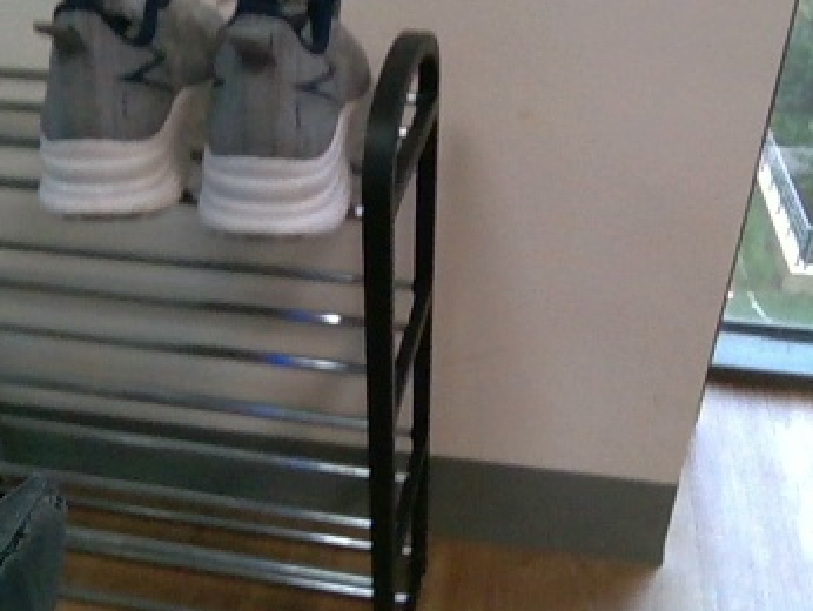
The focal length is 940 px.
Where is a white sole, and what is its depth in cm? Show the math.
Position in the image: (90, 177)
Edge pixels: (41, 194), (184, 147)
Apparent span = √((184 - 41)² + (194 - 147)²) = 151 px
Actual span ≈ 9.3 cm
Distance from the camera = focal length · actual span / apparent span = 940 · 9.3 / 151 = 57.9 cm
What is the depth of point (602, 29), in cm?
62.8
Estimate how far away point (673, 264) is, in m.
0.707
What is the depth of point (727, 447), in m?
1.101
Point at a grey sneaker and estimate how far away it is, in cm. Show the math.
Position in the image: (132, 43)
Edge pixels: (45, 91), (193, 91)
Apparent span = 193 - 45 = 148 px
Actual span ≈ 8.8 cm
Distance from the camera = focal length · actual span / apparent span = 940 · 8.8 / 148 = 55.9 cm
